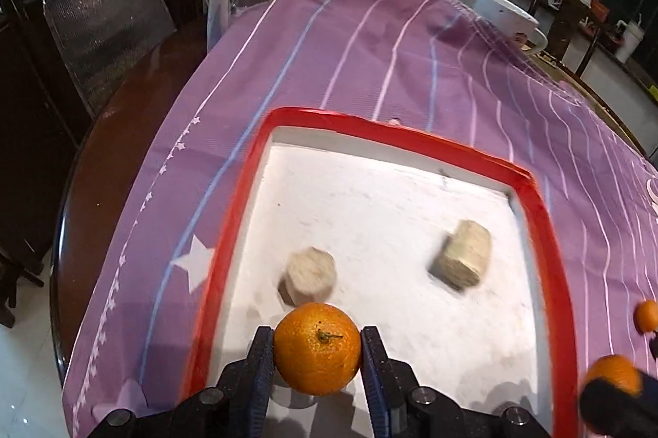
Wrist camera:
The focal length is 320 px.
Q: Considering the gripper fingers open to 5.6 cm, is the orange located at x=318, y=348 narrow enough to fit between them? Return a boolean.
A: true
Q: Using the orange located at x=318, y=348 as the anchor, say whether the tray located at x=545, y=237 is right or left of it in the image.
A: right
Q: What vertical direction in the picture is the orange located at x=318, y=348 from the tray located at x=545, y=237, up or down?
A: down
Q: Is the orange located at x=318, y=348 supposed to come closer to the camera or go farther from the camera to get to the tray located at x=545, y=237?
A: farther
